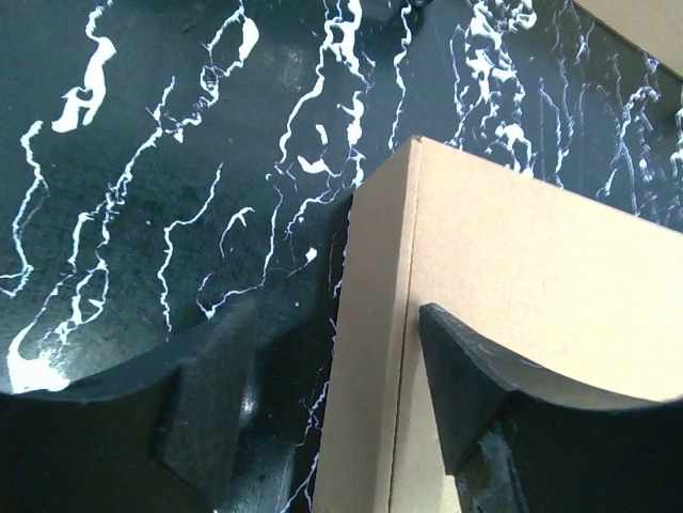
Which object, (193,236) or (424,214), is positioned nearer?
(424,214)

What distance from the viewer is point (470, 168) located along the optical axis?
179 millimetres

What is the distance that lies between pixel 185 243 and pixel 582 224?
181 mm

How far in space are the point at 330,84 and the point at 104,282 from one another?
0.155 metres

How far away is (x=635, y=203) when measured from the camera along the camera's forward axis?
317 millimetres

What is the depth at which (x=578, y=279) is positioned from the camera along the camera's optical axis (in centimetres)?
18.4

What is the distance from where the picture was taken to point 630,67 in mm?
358

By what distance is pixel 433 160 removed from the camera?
0.173 meters

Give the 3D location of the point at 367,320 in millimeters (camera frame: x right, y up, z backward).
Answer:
(10, -25, -173)

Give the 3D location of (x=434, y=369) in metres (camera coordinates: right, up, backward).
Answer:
(0.028, -0.033, -0.128)

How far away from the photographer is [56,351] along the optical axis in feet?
0.520

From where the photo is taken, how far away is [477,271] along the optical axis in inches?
6.63

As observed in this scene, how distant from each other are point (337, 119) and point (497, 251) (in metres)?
0.116

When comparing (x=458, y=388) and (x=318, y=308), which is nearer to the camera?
(x=458, y=388)

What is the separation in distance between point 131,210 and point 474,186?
0.148 m

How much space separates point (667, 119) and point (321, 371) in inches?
15.02

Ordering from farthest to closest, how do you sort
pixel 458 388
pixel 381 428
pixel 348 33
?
1. pixel 348 33
2. pixel 381 428
3. pixel 458 388

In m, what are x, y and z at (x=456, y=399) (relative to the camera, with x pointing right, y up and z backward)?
(0.029, -0.035, -0.106)

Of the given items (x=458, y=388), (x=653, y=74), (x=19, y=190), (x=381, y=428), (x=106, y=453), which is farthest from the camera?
(x=653, y=74)

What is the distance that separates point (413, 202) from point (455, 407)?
8.4cm

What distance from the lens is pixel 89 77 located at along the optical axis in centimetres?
18.6

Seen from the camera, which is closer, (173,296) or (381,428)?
(381,428)

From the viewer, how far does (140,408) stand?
7.0cm
